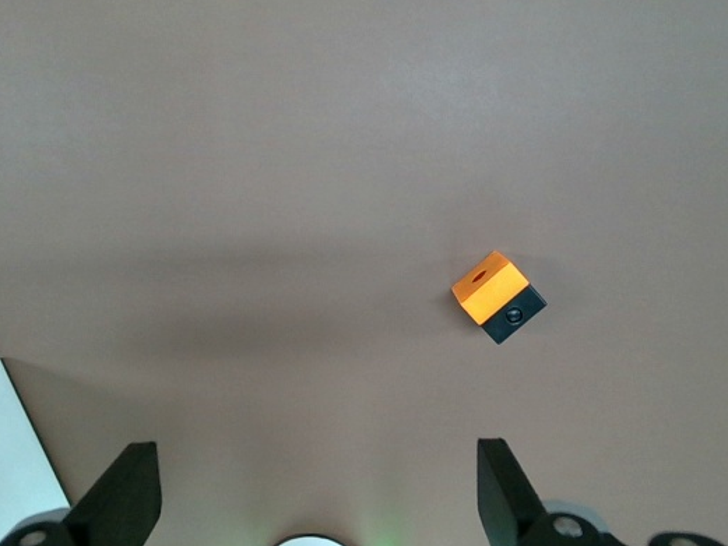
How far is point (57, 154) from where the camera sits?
0.635 meters

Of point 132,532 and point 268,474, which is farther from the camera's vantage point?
point 268,474

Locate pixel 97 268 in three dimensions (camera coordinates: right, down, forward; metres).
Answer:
(-0.333, -0.005, 0.665)

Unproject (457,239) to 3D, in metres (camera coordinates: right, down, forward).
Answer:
(0.112, -0.041, 0.651)

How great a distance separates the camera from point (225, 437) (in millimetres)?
714

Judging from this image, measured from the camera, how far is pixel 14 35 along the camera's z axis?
0.605 metres

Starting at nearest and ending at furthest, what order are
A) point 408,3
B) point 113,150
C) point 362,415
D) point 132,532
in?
point 132,532
point 408,3
point 113,150
point 362,415

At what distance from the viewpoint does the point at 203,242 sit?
0.656 meters

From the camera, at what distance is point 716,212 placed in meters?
0.639

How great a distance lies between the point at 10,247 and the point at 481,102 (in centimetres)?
60.1

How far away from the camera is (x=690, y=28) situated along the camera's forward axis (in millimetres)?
594

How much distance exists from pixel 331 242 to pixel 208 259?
15.3 centimetres

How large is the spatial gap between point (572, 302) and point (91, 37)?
2.136ft

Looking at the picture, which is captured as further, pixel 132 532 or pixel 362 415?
pixel 362 415

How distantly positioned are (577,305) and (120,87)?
0.606 m

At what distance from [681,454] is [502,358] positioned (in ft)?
0.886

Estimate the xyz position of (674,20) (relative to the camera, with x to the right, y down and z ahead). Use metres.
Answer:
(0.346, -0.282, 0.592)

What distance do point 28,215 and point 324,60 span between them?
40.9 centimetres

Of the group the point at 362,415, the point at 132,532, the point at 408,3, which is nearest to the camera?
the point at 132,532

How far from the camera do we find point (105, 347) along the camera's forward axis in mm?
687

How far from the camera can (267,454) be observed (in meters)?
0.718

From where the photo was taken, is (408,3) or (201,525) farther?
(201,525)

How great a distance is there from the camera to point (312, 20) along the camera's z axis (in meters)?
0.598
